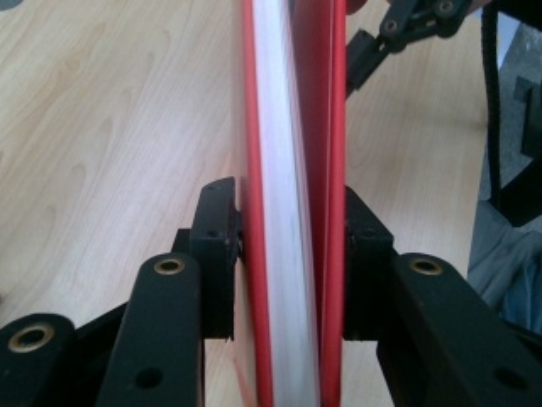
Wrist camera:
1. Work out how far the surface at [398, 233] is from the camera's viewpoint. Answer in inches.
13.6 in
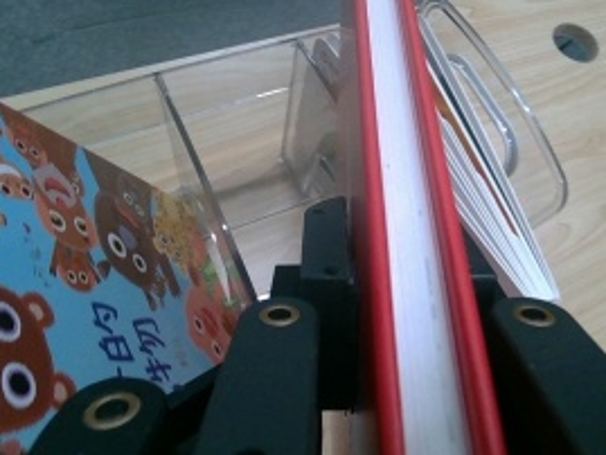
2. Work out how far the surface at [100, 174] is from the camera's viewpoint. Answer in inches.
9.4 in
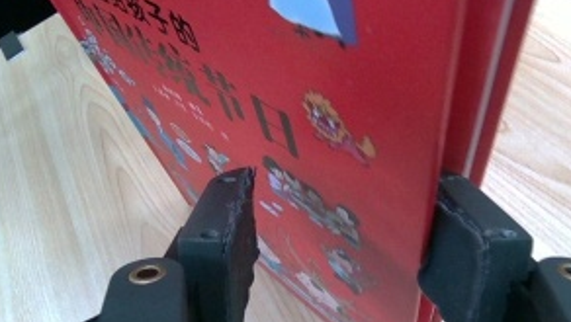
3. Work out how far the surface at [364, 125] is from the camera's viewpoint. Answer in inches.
3.3 in
